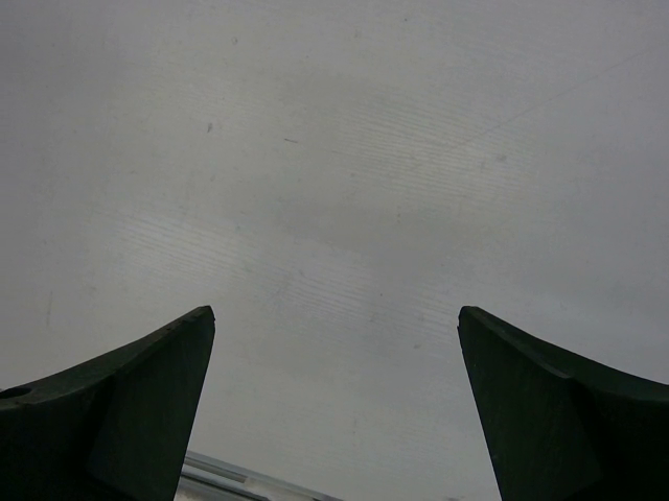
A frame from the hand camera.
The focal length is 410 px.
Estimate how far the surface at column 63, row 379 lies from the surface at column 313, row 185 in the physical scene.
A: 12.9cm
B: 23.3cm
B: 23.3cm
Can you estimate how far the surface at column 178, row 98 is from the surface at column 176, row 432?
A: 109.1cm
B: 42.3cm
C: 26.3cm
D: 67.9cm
C: 26.3cm
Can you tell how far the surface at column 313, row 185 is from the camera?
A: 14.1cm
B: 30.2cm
B: 30.2cm
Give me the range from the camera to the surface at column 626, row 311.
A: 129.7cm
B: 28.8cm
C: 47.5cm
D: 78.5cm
B: 28.8cm
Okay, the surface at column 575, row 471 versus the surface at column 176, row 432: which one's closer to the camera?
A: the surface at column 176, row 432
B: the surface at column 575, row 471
B: the surface at column 575, row 471
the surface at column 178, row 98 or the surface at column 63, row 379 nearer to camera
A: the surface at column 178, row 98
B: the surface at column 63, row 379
B: the surface at column 63, row 379
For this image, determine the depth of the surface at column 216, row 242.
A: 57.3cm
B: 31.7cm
B: 31.7cm
